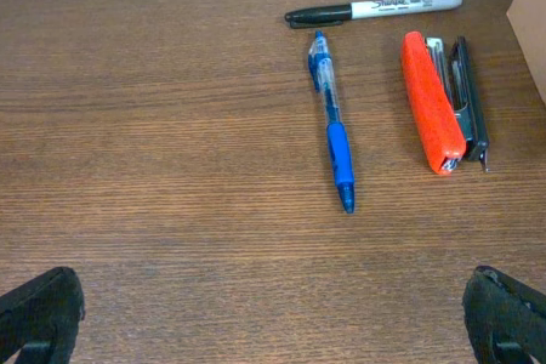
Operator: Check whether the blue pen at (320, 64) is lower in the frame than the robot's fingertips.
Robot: No.
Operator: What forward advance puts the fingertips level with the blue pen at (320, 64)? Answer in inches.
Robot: 7.8 in.
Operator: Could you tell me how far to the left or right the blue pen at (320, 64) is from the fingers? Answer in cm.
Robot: Right: 3.0 cm.
